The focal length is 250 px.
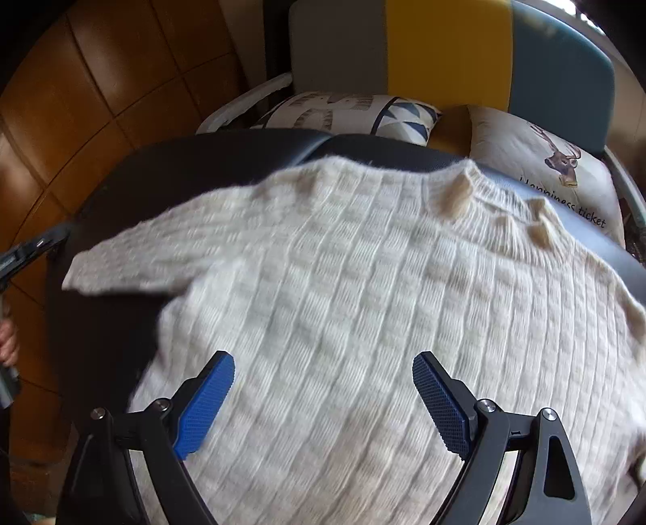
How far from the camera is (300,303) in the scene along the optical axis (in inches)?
6.87

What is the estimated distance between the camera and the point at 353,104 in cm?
53.3

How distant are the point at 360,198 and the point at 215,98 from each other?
1.322 metres

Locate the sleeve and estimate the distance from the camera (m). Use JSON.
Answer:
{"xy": [133, 265], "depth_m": 0.238}

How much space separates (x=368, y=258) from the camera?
0.605 ft

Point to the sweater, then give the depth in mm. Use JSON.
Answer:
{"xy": [343, 303], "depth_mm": 171}

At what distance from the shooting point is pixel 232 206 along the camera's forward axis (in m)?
0.242

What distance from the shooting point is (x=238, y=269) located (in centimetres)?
18.9

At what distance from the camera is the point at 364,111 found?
506 millimetres

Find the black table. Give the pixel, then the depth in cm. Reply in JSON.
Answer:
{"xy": [162, 162], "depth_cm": 43.8}

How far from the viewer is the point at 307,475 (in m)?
0.118

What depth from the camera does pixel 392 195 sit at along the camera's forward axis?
0.211 m

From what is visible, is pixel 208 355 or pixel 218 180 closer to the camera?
pixel 208 355

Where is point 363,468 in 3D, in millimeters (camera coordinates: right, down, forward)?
(25, 110, 116)

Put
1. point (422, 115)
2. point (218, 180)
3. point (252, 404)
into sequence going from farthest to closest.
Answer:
point (422, 115) → point (218, 180) → point (252, 404)

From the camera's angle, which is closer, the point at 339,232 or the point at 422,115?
the point at 339,232

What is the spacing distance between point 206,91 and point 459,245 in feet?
4.555

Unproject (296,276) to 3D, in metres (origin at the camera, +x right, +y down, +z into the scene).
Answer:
(-0.020, -0.005, 0.185)

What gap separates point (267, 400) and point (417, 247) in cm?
15.5

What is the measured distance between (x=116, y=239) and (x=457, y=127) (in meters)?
0.860
